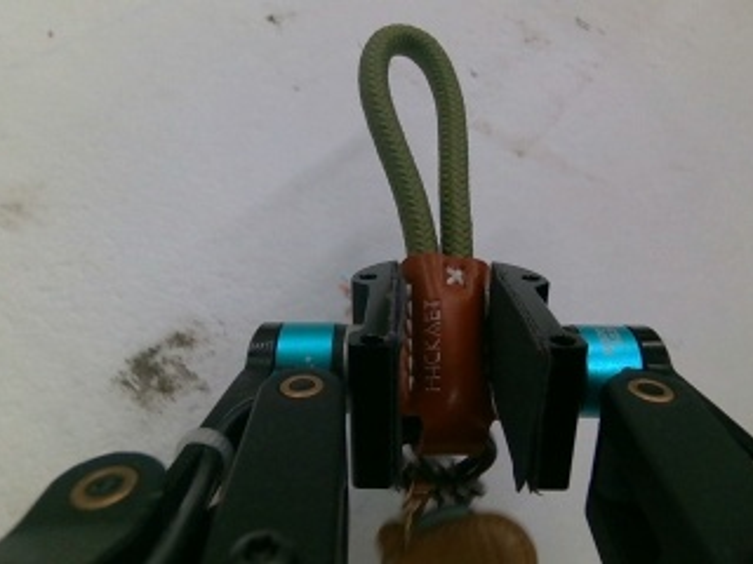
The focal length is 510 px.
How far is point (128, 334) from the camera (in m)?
0.143
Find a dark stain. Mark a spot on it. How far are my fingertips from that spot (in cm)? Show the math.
Where the fingertips would meet: pixel (439, 315), depth ≈ 11.4 cm
Dark stain: pixel (158, 377), depth ≈ 13.8 cm
Ahead = object depth − fingertip depth = 13.8 − 11.4 = 2.4 cm
Right of the fingertips ≈ -7.4 cm
Down from the fingertips ≈ 1.8 cm
Total distance = √(ahead² + right² + down²) = √(2.4² + (-7.4)² + 1.8²) = 8.0 cm
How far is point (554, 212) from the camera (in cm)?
18.5
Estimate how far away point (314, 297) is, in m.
0.156
